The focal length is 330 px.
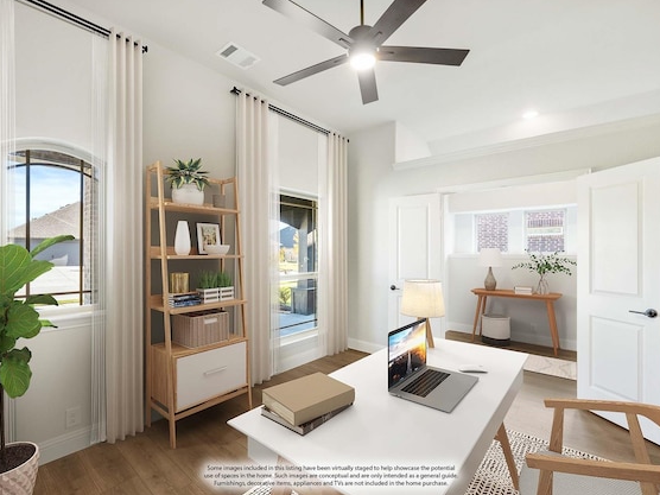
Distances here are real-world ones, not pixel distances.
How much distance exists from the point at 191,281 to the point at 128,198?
2.67ft

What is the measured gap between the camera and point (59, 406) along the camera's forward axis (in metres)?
2.07

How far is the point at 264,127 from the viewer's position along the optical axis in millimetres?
3233

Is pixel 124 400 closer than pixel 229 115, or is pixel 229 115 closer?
pixel 124 400

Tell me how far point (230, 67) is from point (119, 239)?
1.72 m

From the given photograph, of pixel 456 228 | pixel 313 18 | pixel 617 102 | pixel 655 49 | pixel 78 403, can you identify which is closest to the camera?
pixel 313 18

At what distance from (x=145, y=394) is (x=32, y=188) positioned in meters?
1.57

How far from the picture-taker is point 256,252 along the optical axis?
3.15 m

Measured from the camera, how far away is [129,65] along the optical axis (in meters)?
2.28

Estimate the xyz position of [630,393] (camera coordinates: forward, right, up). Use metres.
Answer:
(2.40, 2.19, -1.06)

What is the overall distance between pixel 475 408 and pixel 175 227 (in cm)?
239

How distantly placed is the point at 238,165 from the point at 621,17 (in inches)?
120

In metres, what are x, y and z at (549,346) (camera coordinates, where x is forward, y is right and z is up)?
(4.51, 3.00, -1.35)

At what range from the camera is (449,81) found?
3138mm

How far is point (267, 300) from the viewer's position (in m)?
3.23

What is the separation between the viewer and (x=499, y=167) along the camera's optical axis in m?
3.40

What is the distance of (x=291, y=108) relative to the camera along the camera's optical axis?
3626 millimetres

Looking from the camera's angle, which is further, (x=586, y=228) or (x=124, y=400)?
(x=586, y=228)

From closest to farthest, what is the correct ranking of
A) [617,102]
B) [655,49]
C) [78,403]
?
[78,403], [655,49], [617,102]

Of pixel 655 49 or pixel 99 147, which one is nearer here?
pixel 99 147

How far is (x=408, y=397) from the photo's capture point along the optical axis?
1305 millimetres

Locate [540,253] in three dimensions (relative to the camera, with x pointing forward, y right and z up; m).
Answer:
(4.82, 3.08, -0.09)

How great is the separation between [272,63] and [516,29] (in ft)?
6.16
